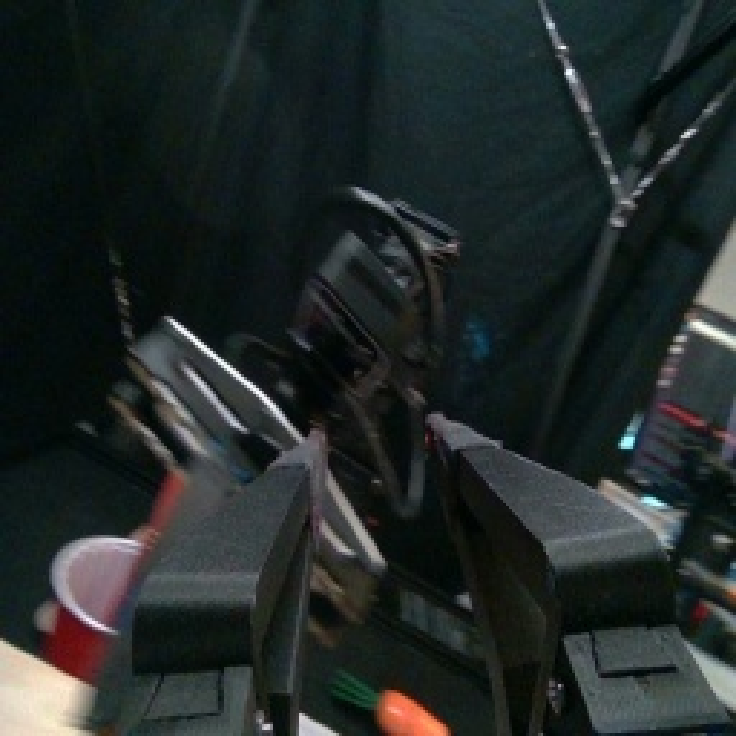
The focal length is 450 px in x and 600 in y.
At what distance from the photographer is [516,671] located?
0.329ft

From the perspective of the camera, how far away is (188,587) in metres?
0.07

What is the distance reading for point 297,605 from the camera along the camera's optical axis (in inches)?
4.29

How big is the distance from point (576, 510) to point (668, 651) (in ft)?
0.07

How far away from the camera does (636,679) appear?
6.7cm

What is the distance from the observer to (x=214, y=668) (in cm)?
6.9

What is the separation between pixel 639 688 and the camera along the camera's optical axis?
2.59 inches

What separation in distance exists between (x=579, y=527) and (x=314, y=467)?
0.232 ft

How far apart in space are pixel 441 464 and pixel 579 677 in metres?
0.07

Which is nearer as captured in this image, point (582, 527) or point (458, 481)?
point (582, 527)

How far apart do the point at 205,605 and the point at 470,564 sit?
0.230 feet

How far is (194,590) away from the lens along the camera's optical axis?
71 mm

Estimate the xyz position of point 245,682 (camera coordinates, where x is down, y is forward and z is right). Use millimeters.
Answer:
(36, 69, -19)

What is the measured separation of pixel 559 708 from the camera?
0.242ft

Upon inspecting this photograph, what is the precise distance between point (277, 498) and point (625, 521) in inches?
2.68

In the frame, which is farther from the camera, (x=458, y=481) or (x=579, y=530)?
(x=458, y=481)

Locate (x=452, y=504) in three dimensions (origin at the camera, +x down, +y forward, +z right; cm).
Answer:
(2.7, 12.6, 2.3)

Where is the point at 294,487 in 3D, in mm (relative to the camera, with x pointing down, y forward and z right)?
(19, 103, -17)

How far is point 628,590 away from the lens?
0.07m

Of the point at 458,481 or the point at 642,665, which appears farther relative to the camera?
the point at 458,481
